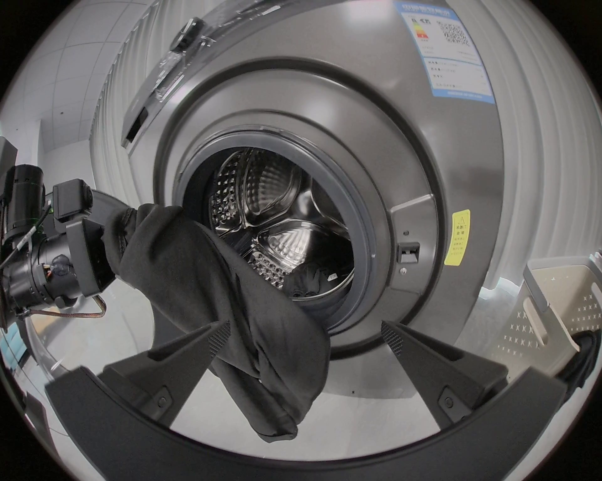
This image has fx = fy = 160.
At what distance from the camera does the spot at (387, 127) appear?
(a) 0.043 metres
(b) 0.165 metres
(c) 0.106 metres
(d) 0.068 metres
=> c
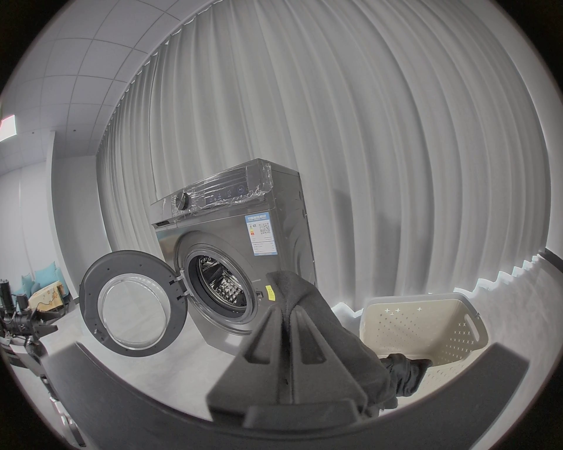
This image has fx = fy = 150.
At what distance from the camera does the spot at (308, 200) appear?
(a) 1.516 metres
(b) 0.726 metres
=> b
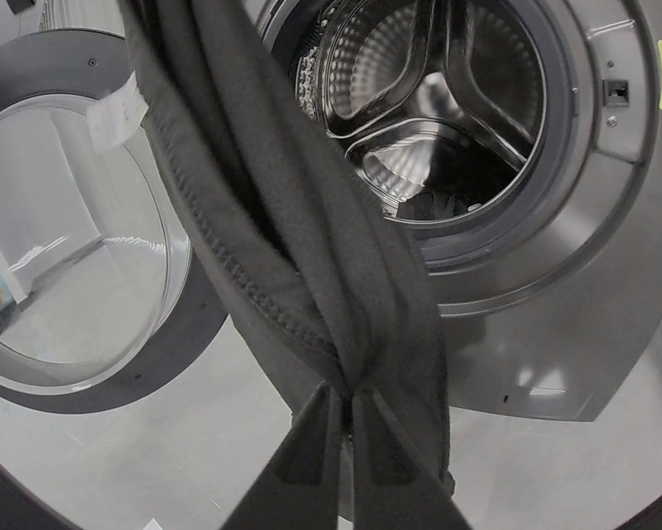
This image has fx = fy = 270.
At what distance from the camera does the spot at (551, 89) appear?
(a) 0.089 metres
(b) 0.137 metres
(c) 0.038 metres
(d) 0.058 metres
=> b
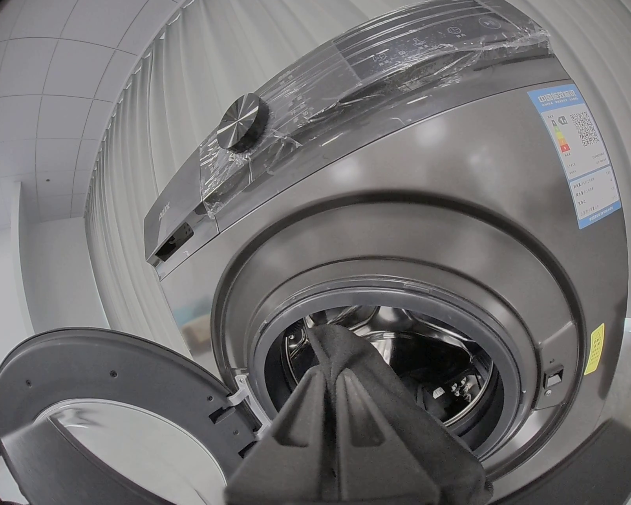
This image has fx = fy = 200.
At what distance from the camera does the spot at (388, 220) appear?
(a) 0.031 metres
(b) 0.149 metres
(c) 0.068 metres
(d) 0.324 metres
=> b
